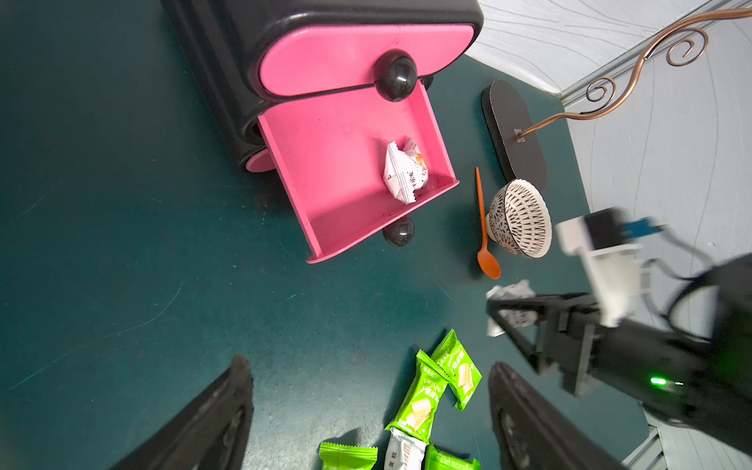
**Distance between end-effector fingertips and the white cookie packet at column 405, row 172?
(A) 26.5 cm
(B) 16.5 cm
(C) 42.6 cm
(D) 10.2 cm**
B

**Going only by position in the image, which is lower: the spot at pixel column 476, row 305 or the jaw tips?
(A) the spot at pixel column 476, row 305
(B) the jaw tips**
B

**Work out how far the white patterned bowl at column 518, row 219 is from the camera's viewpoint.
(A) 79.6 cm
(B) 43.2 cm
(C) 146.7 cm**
B

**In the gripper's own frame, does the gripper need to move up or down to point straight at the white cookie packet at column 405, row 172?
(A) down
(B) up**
B

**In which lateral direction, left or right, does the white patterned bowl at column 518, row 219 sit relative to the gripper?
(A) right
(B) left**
A

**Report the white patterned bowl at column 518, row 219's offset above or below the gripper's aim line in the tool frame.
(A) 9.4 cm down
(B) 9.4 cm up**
A

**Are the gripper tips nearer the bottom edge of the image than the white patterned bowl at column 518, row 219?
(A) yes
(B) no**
A

